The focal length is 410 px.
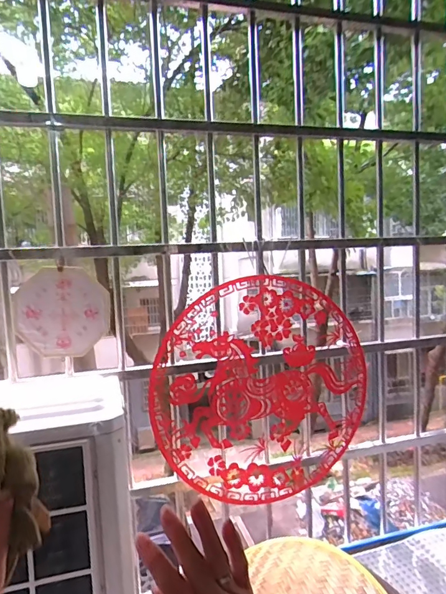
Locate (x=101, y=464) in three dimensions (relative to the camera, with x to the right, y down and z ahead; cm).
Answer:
(-18.2, 24.9, 61.5)

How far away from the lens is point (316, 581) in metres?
0.721

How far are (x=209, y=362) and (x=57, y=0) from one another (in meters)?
0.957

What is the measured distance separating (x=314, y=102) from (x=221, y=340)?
2.429 metres

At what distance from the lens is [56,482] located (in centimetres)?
70.9

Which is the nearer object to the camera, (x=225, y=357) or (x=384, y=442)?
(x=225, y=357)

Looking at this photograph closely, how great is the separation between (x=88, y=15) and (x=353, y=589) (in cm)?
126.7

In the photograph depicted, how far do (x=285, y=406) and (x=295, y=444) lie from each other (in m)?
0.036

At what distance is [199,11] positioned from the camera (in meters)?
0.950

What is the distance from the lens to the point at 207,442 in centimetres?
34.1

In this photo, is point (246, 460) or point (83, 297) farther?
point (83, 297)

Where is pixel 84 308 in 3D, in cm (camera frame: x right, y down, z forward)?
(-29.2, 2.4, 87.1)

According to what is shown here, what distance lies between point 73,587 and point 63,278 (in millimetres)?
573

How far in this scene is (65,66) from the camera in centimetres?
96.3

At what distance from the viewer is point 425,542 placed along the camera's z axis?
1.105 metres

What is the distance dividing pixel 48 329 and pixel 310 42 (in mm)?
2186

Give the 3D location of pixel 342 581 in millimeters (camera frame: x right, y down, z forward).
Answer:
(215, 510, 739)

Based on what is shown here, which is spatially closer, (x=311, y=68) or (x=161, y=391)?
(x=161, y=391)

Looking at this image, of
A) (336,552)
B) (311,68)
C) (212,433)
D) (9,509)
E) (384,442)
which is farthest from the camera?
(311,68)

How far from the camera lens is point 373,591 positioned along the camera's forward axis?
0.742 meters

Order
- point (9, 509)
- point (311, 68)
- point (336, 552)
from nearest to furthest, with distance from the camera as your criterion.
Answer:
point (9, 509), point (336, 552), point (311, 68)

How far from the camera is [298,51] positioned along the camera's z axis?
102.4 cm

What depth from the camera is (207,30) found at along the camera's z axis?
0.963 metres
